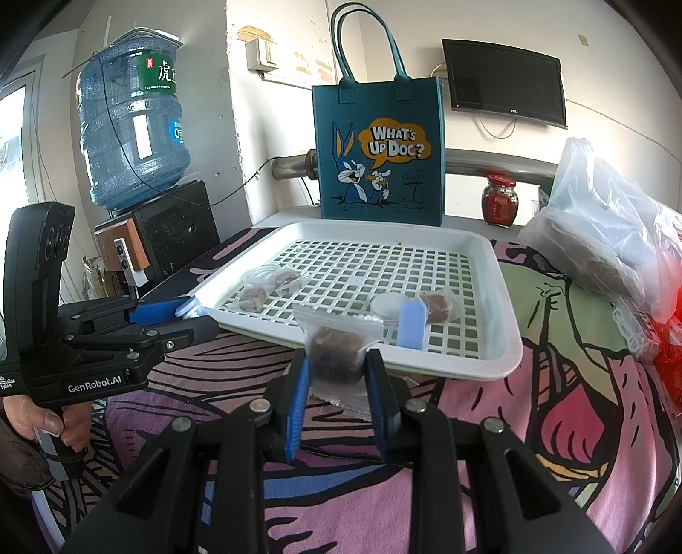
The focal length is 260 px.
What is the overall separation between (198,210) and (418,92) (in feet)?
1.73

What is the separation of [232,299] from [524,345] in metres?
0.31

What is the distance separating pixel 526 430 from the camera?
126mm

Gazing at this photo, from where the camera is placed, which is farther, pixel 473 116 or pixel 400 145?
pixel 473 116

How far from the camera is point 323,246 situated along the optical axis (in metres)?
0.39

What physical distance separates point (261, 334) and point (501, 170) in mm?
559

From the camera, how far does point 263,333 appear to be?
0.630 ft

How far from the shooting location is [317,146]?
0.48 meters

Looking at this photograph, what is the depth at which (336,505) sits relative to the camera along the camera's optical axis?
0.11 m

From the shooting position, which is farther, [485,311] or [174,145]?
[174,145]

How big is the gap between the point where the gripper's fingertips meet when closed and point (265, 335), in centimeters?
8.4

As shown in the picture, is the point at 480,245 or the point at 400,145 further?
the point at 400,145

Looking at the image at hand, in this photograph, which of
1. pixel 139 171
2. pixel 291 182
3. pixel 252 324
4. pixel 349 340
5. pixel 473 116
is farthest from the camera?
pixel 473 116

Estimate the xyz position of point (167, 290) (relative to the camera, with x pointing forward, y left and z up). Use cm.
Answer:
(34.1, 26.1, -0.4)

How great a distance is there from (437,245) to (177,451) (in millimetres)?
363

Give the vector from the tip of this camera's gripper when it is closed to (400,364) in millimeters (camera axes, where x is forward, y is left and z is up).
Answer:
(28, -38, -11)

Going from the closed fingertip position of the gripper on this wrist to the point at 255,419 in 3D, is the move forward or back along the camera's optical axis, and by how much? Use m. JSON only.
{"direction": "back", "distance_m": 0.061}

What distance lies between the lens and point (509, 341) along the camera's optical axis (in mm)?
158

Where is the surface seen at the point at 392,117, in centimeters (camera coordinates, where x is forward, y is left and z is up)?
(41.3, -10.4, 32.2)

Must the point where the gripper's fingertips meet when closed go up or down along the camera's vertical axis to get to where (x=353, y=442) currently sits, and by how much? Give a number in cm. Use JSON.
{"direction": "down", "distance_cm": 6.3}

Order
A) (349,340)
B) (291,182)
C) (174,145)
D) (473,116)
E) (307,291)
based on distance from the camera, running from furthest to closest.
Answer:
(473,116), (291,182), (174,145), (307,291), (349,340)

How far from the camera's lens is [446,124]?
1.22 metres

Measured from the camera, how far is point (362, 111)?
16.80 inches

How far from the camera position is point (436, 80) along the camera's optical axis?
32.8 cm

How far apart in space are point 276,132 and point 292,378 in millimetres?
704

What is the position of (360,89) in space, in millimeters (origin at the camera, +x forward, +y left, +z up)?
(403, -44, 388)

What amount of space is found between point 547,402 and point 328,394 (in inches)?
6.65
